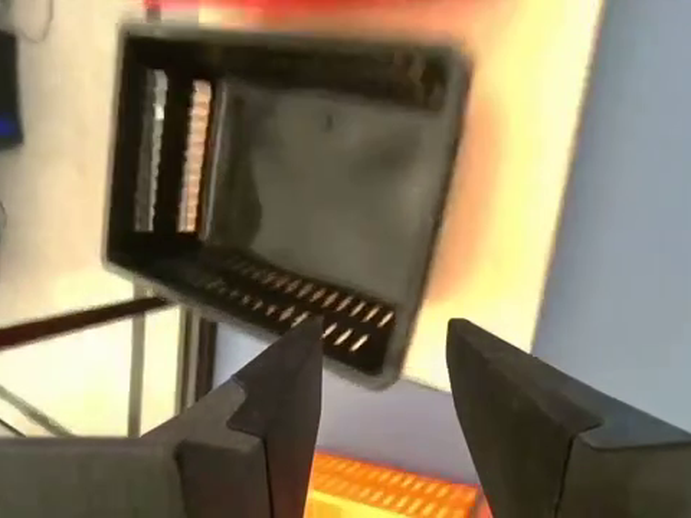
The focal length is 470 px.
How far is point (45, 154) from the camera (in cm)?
179.6
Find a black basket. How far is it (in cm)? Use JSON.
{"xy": [287, 134], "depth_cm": 22.5}
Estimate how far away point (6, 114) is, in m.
1.826
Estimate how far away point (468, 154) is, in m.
0.181
